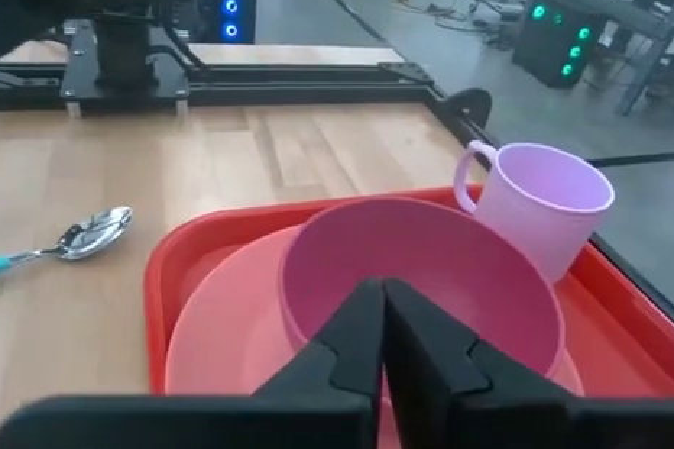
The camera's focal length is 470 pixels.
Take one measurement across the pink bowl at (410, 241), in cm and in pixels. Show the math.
Physical size ≈ 15.0 cm
Opposite edges: (281, 266), (554, 295)
Size in the image = sqrt((554 - 281)^2 + (295 - 266)^2) = 275 px
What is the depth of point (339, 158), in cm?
49.3
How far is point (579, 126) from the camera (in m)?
2.785
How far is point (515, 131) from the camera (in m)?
2.611
